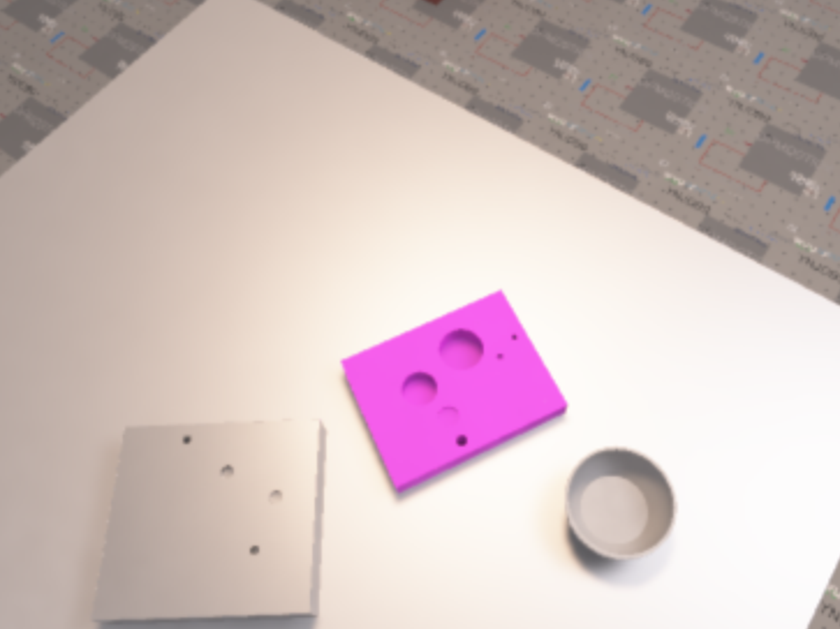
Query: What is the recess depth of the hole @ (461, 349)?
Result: 2 centimeters
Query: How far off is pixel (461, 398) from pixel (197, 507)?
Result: 20 centimeters
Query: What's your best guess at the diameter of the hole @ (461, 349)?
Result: 4 centimeters
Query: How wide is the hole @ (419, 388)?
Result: 3 centimeters
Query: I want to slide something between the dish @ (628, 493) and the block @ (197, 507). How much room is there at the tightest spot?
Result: 17 centimeters
